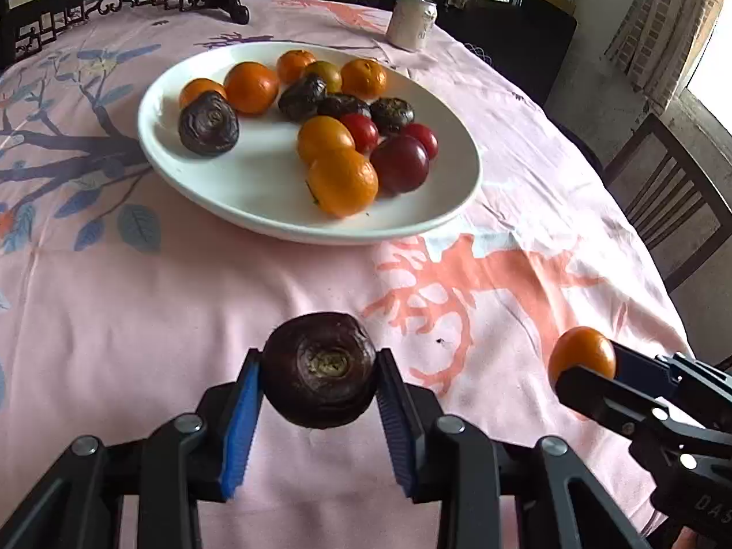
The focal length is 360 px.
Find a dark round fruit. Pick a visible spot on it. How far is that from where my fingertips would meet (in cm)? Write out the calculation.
Where the fingertips would meet: pixel (317, 359), depth ≈ 13.1 cm
Dark round fruit: pixel (319, 359), depth ≈ 11.0 cm
Forward = object depth - fingertip depth = 11.0 - 13.1 = -2.1 cm
Right of the fingertips ≈ 0.1 cm
Down from the fingertips ≈ -0.5 cm
Total distance = sqrt(forward^2 + right^2 + down^2) = sqrt((-2.1)^2 + 0.1^2 + (-0.5)^2) = 2.2 cm
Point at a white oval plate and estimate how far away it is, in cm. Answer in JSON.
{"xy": [255, 187], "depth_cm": 21.4}
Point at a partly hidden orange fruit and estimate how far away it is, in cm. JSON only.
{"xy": [252, 86], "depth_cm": 23.4}
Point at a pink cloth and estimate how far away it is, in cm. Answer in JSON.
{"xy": [50, 294], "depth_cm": 15.2}
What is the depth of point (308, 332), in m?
0.115
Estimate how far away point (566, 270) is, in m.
0.228
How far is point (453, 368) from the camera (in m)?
0.175
